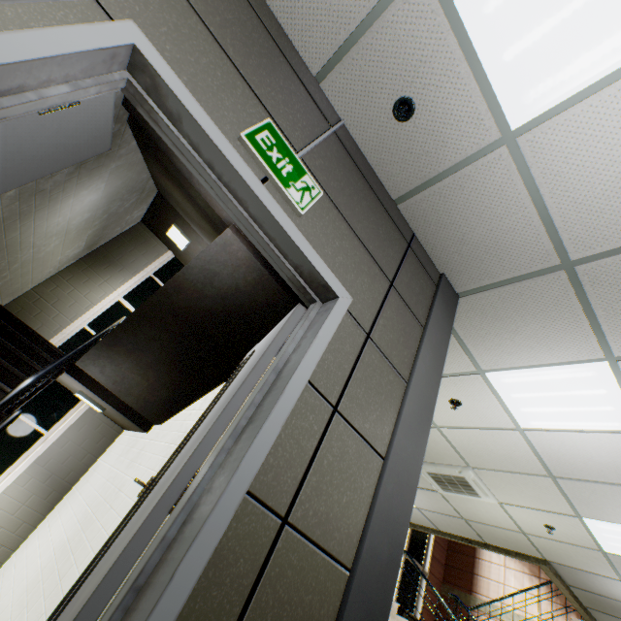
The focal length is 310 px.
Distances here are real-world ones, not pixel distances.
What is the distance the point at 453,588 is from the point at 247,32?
15476 mm

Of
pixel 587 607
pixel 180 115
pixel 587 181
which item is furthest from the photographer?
pixel 587 607

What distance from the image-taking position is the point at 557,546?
5035 mm

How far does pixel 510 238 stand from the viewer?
2232 mm

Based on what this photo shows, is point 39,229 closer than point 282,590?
No

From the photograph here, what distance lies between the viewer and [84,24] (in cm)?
112

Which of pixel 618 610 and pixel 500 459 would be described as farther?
pixel 618 610

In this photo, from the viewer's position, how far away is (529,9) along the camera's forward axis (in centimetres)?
150

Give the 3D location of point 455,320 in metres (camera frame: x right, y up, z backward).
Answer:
(1.37, -0.10, -2.93)

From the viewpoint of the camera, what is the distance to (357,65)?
195 centimetres

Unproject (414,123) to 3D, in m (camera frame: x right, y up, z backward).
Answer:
(0.68, 1.22, -2.03)

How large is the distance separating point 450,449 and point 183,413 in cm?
391

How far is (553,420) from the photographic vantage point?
10.6 ft

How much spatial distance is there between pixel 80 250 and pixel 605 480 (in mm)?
8610

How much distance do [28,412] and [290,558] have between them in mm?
6471

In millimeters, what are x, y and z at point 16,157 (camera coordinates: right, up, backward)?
(-1190, 620, -1259)

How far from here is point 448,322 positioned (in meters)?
2.48

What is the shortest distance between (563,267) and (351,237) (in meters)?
1.58

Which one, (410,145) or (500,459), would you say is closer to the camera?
(410,145)

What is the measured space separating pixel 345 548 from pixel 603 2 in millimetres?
2683

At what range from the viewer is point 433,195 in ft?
7.45

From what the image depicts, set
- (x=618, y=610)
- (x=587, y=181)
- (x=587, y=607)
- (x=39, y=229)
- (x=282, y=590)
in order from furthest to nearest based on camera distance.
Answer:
1. (x=587, y=607)
2. (x=618, y=610)
3. (x=39, y=229)
4. (x=587, y=181)
5. (x=282, y=590)

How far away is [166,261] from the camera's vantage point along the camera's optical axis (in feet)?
25.0
